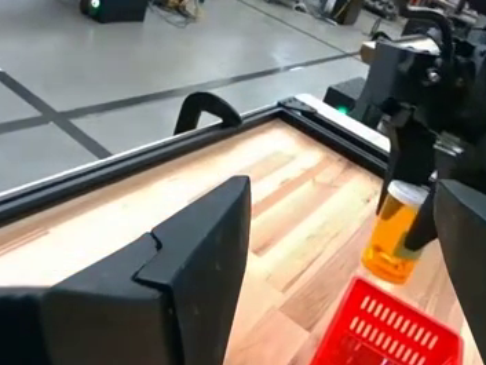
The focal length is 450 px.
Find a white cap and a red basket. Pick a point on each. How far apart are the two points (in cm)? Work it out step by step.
White cap: pixel (408, 192), depth ≈ 32.9 cm
Red basket: pixel (380, 335), depth ≈ 42.2 cm
Difference in the image plane ≈ 15.0 cm
Depth difference = 42.2 − 32.9 = 9.3 cm
Straight-line distance = √(difference in the image plane² + depth difference²) = √(15.0² + 9.3²) = 17.6 cm
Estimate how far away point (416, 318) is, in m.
0.41
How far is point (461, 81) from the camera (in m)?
0.29
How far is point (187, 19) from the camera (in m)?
4.29
